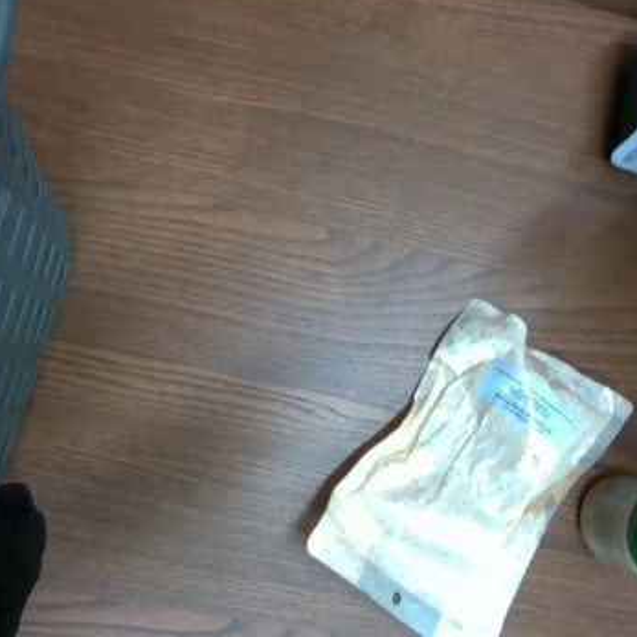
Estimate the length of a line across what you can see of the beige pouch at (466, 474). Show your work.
Real size: about 12.3 cm
Endpoints: (399, 427), (545, 530)
Size in the image = sqrt((545 - 399)^2 + (530 - 427)^2) = 179 px
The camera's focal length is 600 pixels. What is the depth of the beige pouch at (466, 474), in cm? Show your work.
Depth = focal length * real size / size in the image = 600 * 12.3 / 179 = 41.2 cm
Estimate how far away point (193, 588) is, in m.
0.407
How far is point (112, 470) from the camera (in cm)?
41.0
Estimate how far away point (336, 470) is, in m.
0.432
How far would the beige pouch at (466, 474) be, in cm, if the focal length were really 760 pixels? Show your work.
Depth = focal length * real size / size in the image = 760 * 12.3 / 179 = 52.2 cm
